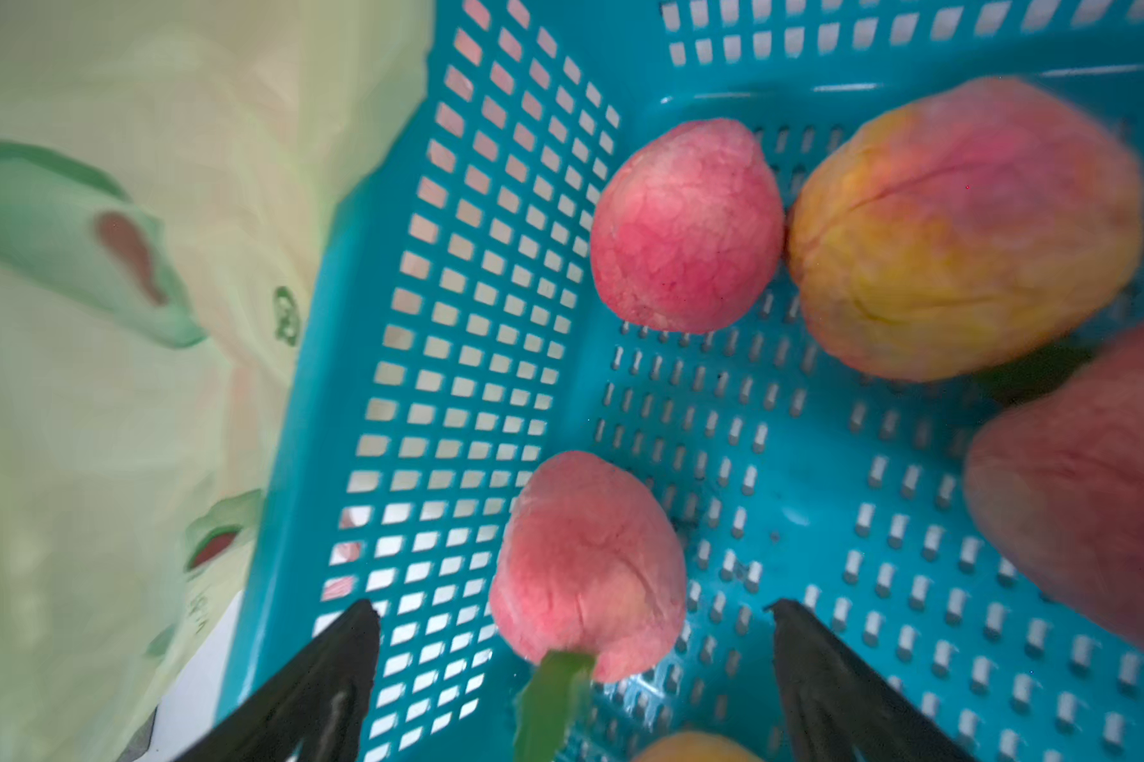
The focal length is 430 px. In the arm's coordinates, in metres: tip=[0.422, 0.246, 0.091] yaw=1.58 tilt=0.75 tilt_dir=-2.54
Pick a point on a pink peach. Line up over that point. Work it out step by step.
Pink peach: at (587, 564)
Spot straight below the gripper: (622, 584)
Error right in the picture: about -0.009 m
Error up in the picture: about 0.004 m
Picture right, in the arm's axes = (cos(yaw), sin(yaw)) = (cos(1.58), sin(1.58)) = (-0.009, 1.000)
Picture up, in the arm's axes = (-sin(yaw), cos(yaw)) = (-1.000, -0.009)
Move = error right * picture right + error up * picture up = -0.009 * (-0.009, 1.000) + 0.004 * (-1.000, -0.009) = (-0.004, -0.009) m
Target = tip + move = (0.422, 0.246) + (-0.004, -0.009) = (0.418, 0.237) m
Distance to move = sqrt((-0.004)^2 + (-0.009)^2) = 0.010 m
Lined up to begin with (within 0.02 m)? 0.010 < 0.02, so yes
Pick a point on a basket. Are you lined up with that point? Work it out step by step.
Basket: at (482, 331)
Spot straight below the gripper: (622, 584)
Error right in the picture: about -0.051 m
Error up in the picture: about 0.073 m
Picture right, in the arm's axes = (cos(yaw), sin(yaw)) = (cos(1.58), sin(1.58)) = (-0.009, 1.000)
Picture up, in the arm's axes = (-sin(yaw), cos(yaw)) = (-1.000, -0.009)
Move = error right * picture right + error up * picture up = -0.051 * (-0.009, 1.000) + 0.073 * (-1.000, -0.009) = (-0.073, -0.052) m
Target = tip + move = (0.422, 0.246) + (-0.073, -0.052) = (0.349, 0.194) m
Distance to move = sqrt((-0.073)^2 + (-0.052)^2) = 0.090 m
Lined up (within 0.02 m)? 0.090 >= 0.02, so no
